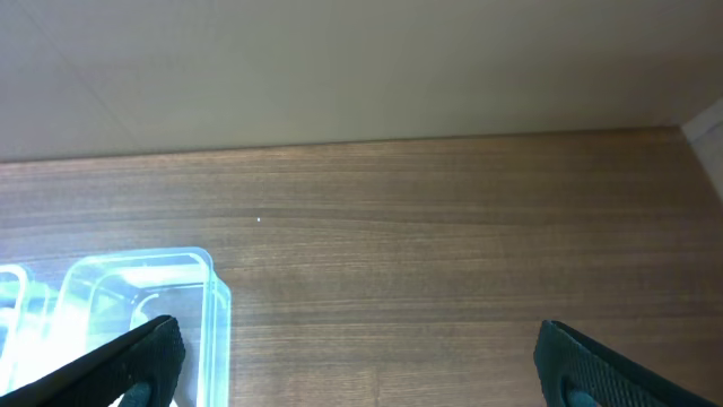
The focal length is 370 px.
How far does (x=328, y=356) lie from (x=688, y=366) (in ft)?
1.30

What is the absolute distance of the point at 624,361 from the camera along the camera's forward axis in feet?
0.23

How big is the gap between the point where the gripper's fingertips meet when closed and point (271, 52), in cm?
33.3

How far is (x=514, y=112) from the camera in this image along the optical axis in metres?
0.48

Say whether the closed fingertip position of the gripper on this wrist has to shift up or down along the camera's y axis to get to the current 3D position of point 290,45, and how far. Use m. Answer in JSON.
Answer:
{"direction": "up", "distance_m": 0.187}

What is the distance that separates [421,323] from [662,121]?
0.46 meters

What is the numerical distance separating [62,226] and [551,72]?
0.61 metres

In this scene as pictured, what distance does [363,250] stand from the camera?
1.462ft

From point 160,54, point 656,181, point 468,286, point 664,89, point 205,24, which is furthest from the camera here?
point 656,181

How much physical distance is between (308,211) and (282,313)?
127 millimetres

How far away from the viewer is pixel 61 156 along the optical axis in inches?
19.16

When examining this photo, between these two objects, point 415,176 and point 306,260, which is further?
point 415,176

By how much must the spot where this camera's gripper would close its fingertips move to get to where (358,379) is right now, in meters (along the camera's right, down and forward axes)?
(0.001, 0.152, 0.290)

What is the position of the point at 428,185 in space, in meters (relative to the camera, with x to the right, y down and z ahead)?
(0.094, -0.022, 0.487)

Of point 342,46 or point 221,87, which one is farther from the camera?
point 221,87

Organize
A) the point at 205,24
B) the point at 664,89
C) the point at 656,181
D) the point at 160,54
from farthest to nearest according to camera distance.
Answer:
1. the point at 656,181
2. the point at 664,89
3. the point at 160,54
4. the point at 205,24

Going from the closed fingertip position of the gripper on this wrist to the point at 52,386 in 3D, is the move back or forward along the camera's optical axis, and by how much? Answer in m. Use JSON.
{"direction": "back", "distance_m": 0.036}

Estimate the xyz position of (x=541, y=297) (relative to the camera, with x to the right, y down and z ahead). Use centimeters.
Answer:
(21.5, 11.2, 42.7)

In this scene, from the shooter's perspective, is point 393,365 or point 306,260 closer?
point 393,365

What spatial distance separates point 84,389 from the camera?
62mm

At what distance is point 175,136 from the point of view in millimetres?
470

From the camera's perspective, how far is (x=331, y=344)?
0.40 metres

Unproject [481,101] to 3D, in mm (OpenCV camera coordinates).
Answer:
(153, -125, 453)

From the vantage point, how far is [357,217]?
0.46 m

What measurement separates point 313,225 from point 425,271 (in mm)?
147

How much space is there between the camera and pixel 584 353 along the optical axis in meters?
0.07

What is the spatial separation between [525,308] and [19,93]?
23.69 inches
